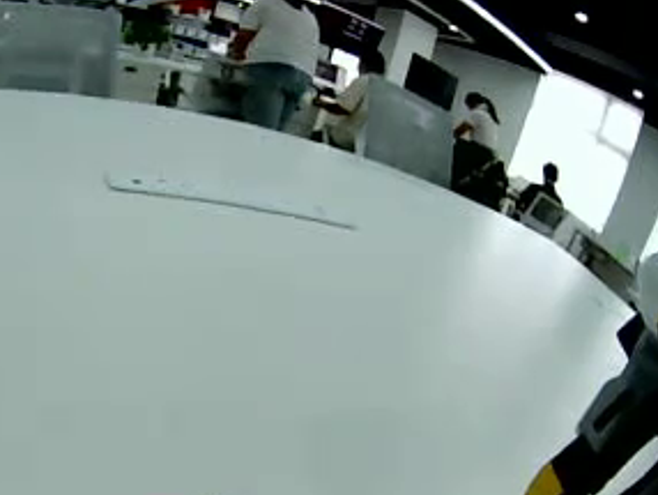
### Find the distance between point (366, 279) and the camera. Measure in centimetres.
46.8cm

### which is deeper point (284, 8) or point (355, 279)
point (284, 8)

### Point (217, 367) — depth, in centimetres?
24.9cm

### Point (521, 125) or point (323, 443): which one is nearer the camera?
point (323, 443)

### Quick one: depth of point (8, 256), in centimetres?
26.4cm

